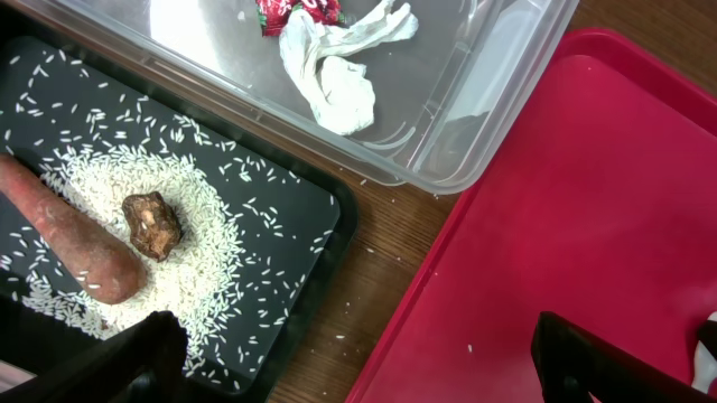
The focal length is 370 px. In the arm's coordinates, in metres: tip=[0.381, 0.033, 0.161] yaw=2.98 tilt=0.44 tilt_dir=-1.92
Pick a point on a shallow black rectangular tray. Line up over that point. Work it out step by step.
Shallow black rectangular tray: at (30, 350)
Spot straight below the gripper: (337, 244)
Error right in the image: about -0.205 m
Error up in the image: about -0.071 m
Image right, in the arm's axes = (cos(yaw), sin(yaw)) = (cos(2.98), sin(2.98)) = (-0.987, 0.161)
Image up, in the arm's axes = (-sin(yaw), cos(yaw)) = (-0.161, -0.987)
Move = error right * image right + error up * image up = -0.205 * (-0.987, 0.161) + (-0.071) * (-0.161, -0.987) = (0.214, 0.037) m
Target = tip + move = (0.381, 0.033) + (0.214, 0.037) = (0.595, 0.070) m
Length of the move = sqrt(0.214^2 + 0.037^2) = 0.217 m
Lined up to begin with (within 0.02 m)? 0.217 >= 0.02, so no
